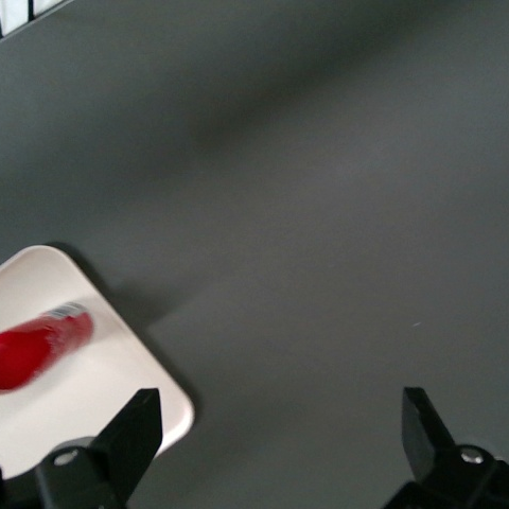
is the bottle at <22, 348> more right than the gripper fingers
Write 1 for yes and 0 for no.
0
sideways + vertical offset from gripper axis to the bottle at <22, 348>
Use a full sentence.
Aligning the claw with the bottle at <22, 348> in the tool frame takes 22.4 centimetres to the left and 4.7 centimetres down.
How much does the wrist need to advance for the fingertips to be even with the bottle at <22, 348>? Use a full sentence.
The remaining forward travel before the fingers are even with the bottle at <22, 348> is 17.5 centimetres.
